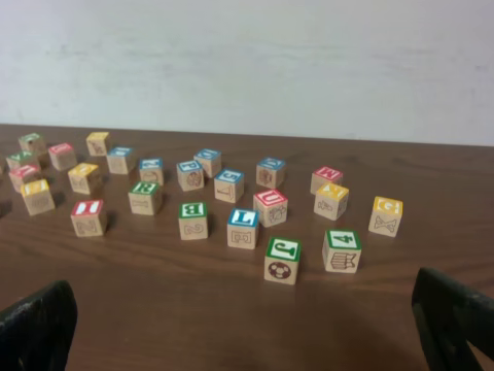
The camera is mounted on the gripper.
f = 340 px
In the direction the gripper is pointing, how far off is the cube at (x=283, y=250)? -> About 0.187 m.
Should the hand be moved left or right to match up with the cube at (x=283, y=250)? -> Right.
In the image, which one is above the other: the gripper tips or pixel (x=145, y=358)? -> The gripper tips.
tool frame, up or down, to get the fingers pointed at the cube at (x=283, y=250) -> Down.
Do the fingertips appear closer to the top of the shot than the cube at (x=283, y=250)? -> No.
